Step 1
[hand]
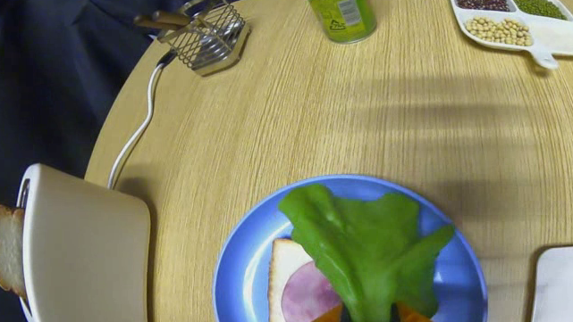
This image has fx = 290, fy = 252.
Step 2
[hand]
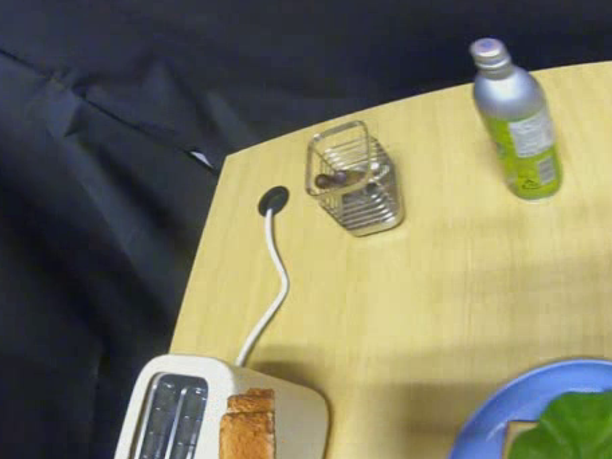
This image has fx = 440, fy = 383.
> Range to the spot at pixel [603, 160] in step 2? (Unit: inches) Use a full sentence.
The depth at the spot at pixel [603, 160] in step 2 is 15.3 inches.
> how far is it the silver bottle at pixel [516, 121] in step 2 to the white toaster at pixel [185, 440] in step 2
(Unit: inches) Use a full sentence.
The estimated distance from the white toaster at pixel [185, 440] in step 2 to the silver bottle at pixel [516, 121] in step 2 is 15.2 inches.
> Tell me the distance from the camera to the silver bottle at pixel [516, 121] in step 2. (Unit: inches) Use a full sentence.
The camera is separated from the silver bottle at pixel [516, 121] in step 2 by 12.6 inches.
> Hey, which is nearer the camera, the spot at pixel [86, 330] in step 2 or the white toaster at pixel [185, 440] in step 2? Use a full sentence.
In the depth comparison of the spot at pixel [86, 330] in step 2 and the white toaster at pixel [185, 440] in step 2, the closer one is the white toaster at pixel [185, 440] in step 2.
